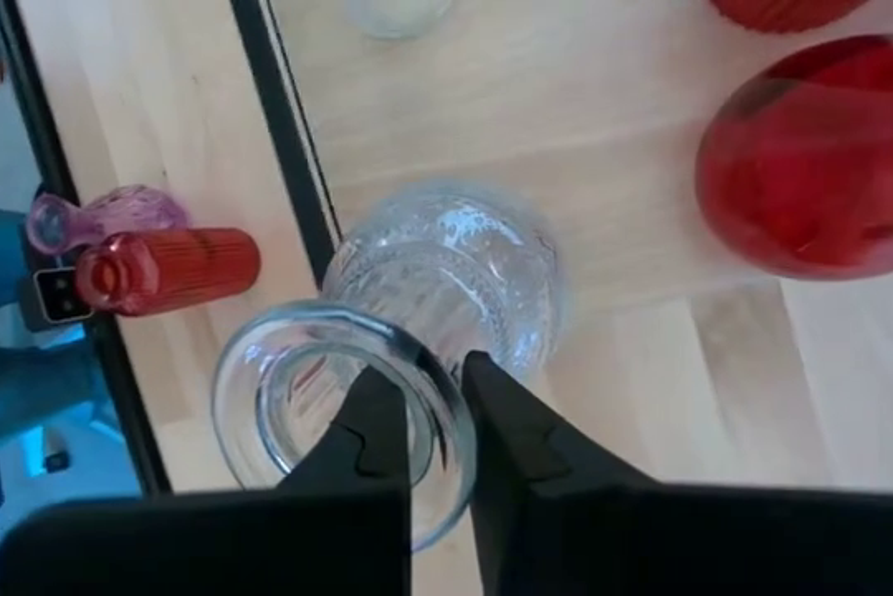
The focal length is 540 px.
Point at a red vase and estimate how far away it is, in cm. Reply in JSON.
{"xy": [801, 143], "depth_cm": 13.6}
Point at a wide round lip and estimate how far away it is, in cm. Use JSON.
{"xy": [415, 355], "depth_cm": 9.3}
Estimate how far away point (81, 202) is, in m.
0.46
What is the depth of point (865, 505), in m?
0.04
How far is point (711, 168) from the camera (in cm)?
16.4
